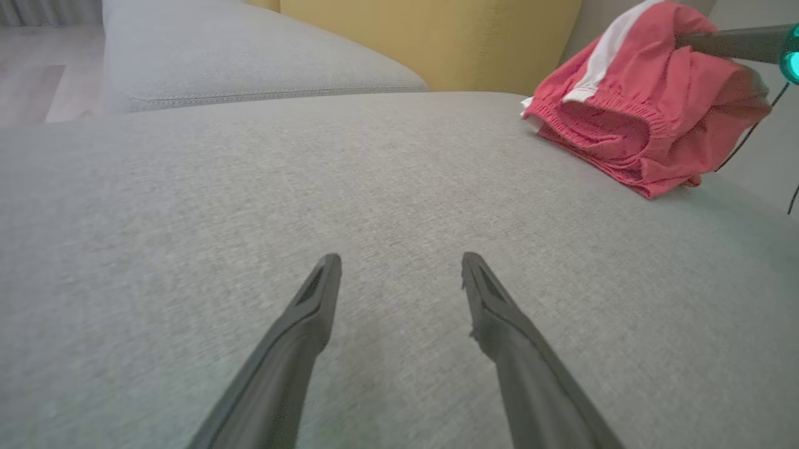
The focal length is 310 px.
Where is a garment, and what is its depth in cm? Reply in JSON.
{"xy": [643, 118], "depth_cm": 23.0}
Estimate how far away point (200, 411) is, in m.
0.08
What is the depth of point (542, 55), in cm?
66.2
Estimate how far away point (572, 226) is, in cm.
18.4
